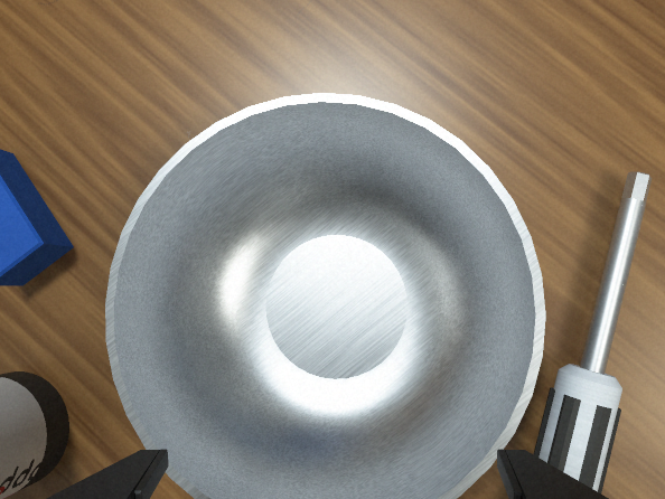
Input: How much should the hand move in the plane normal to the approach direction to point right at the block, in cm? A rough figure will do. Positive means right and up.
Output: -12, 4
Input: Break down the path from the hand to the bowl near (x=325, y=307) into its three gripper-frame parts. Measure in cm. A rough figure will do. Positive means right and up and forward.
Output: -1, 1, 9
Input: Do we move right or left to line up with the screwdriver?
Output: right
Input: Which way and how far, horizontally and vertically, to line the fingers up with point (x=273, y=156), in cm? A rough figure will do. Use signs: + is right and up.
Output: -3, 7
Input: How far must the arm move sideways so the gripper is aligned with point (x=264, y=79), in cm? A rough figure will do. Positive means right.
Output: -3
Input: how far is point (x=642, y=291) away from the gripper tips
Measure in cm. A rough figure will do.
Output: 14
